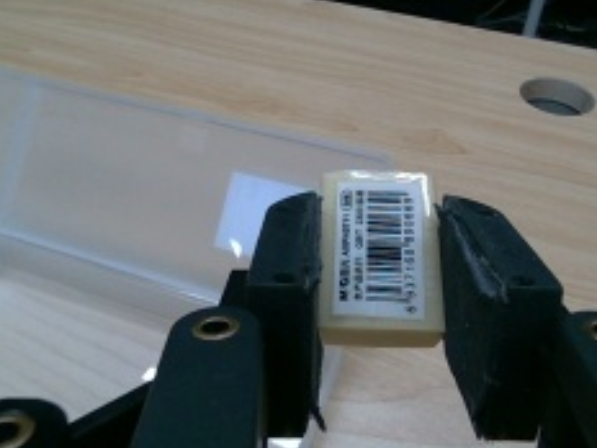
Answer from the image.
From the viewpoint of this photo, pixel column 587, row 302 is twenty-four centimetres away.
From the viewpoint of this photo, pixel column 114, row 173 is twenty-five centimetres away.
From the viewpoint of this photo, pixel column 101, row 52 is forty-two centimetres away.
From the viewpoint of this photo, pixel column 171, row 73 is forty centimetres away.
